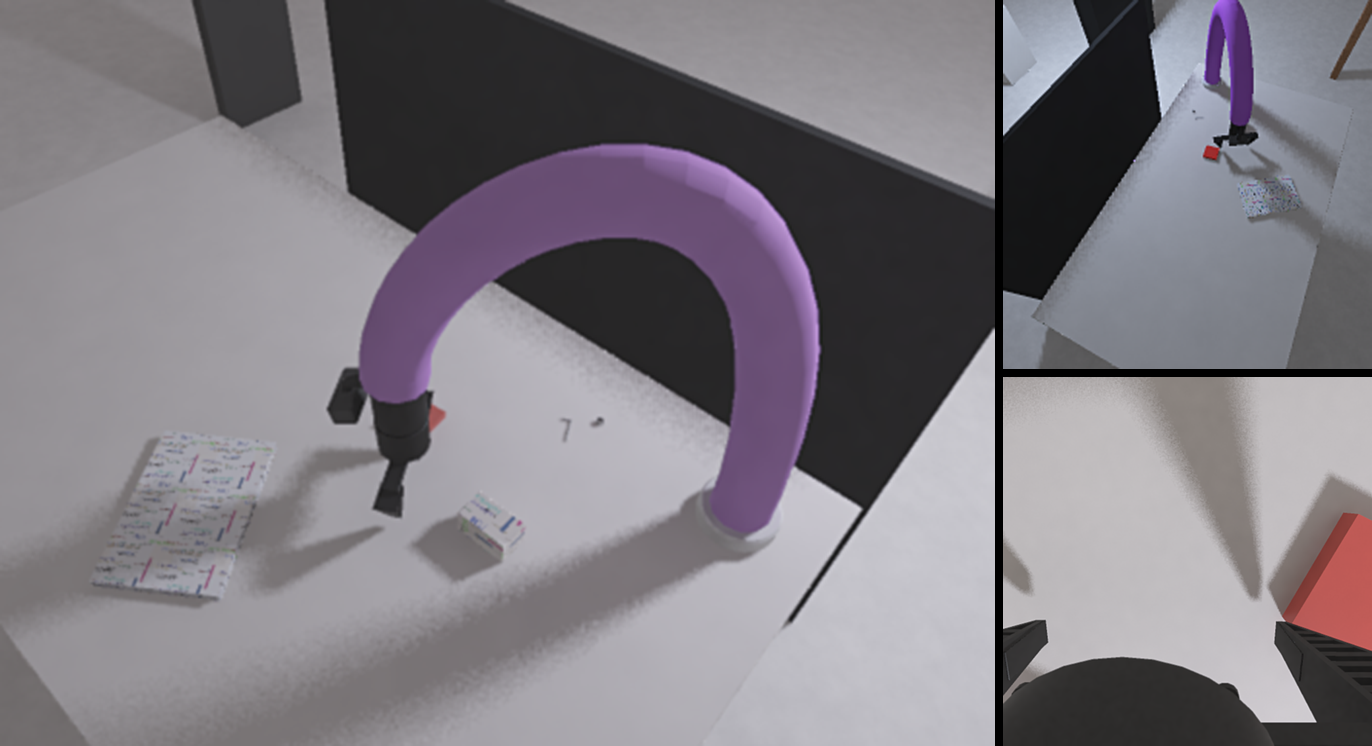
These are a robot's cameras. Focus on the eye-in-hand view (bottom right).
viewer distance to pixel 1340,480 (centimeters)	10.4
the tile at pixel 1339,586 distance from viewpoint (centimeters)	10.4
closer to viewer pixel 1313,385 vs pixel 1281,612	pixel 1313,385
depth at pixel 1063,380 (centimeters)	9.6
true distance the tile at pixel 1339,586 to pixel 1340,480 (centimeters)	4.3
